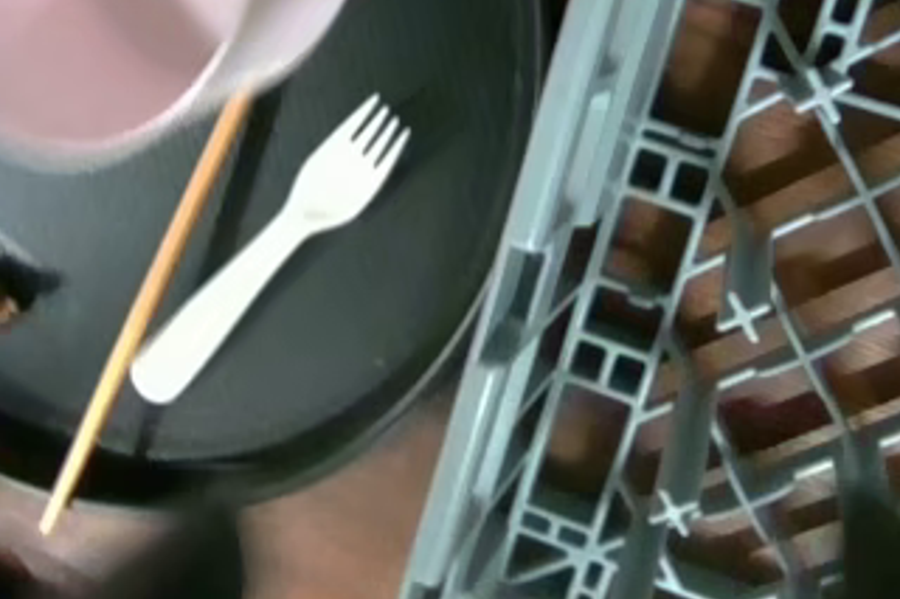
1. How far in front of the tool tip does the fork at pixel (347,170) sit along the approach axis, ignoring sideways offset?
around 22.4 centimetres
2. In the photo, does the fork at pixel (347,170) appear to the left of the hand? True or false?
true
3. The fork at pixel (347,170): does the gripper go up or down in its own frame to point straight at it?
down
